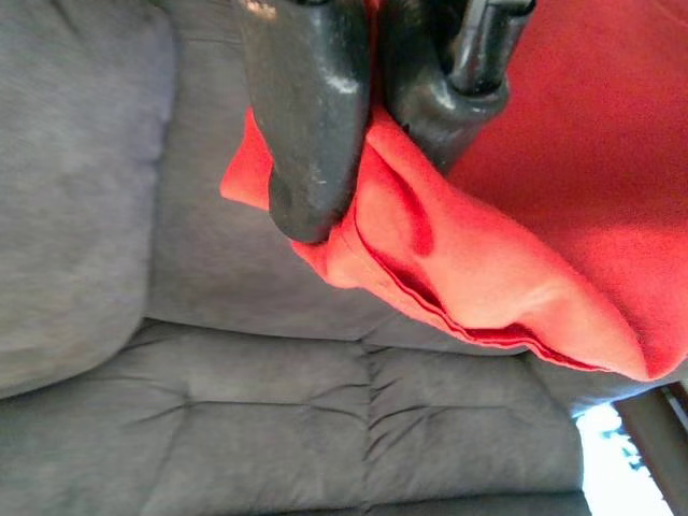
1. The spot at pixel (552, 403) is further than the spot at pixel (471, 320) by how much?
41 in
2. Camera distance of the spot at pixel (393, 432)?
36 in
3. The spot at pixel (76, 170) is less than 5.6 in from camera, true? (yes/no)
no
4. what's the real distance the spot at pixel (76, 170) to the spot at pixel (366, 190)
15 in
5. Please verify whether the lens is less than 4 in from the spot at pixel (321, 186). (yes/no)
yes
